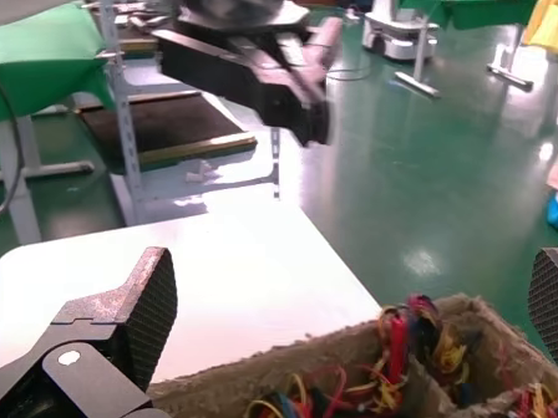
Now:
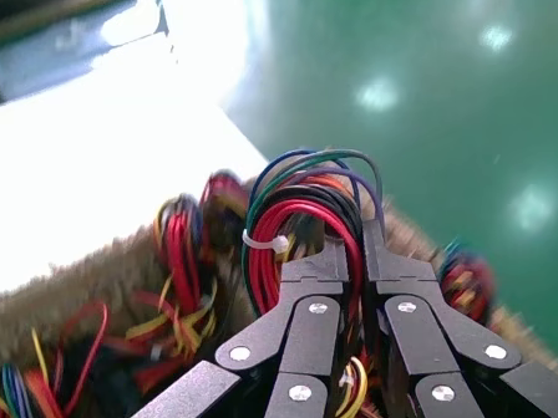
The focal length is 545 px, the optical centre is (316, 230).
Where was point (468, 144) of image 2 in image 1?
[527, 320]
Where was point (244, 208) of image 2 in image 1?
[436, 321]
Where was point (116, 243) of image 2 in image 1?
[348, 328]
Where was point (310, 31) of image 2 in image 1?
[392, 198]
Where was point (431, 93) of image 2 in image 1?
[495, 269]
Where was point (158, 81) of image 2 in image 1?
[296, 222]
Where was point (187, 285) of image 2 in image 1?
[398, 365]
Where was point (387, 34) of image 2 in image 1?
[460, 211]
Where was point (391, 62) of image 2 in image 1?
[461, 236]
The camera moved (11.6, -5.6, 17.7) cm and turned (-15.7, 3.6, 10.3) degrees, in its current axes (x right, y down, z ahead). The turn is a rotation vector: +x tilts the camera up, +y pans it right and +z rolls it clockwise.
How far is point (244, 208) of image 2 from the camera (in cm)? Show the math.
Match in image 1: (436, 321)
Lens distortion: small
Without the rotation = (436, 321) rotated by (15.7, -3.6, -10.3) degrees = (401, 152)
Disparity in x = 401 - 244 = 157 px
Pixels from centre = 401 - 316 = 85 px
Depth = (focal length * move right - pixels from centre * move ahead) / disparity = (545 * 11.6 - 85 * 17.7) / 157 = (6322 - 1504.5) / 157 = 4817.5 / 157 = 30.7 cm
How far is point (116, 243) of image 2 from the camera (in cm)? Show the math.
Match in image 1: (348, 328)
Lens distortion: small
Without the rotation = (348, 328) rotated by (15.7, -3.6, -10.3) degrees = (317, 174)
Disparity in x = 317 - 116 = 201 px
Pixels from centre = 317 - 316 = 1 px
Depth = (focal length * move right - pixels from centre * move ahead) / disparity = (545 * 11.6 - 1 * 17.7) / 201 = (6322 - 17.7) / 201 = 6304.3 / 201 = 31.4 cm
